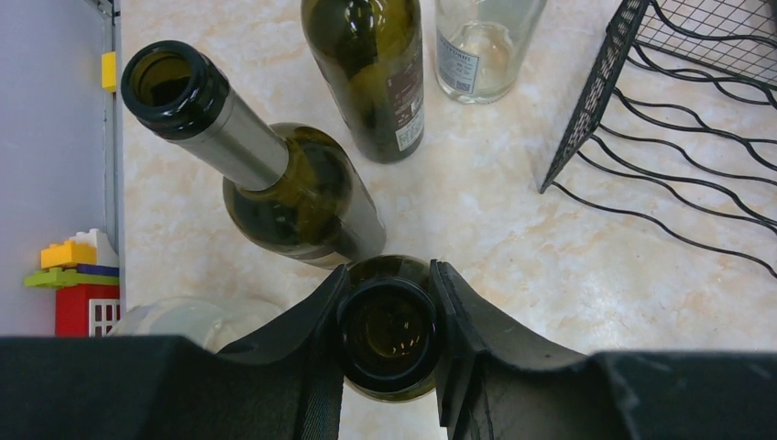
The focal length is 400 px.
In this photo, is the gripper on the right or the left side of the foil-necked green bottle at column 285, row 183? right
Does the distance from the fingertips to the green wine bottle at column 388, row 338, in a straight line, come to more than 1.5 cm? Yes.
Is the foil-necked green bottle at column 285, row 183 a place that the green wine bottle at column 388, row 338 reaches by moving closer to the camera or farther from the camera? farther
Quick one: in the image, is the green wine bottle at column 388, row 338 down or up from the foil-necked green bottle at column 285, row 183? down
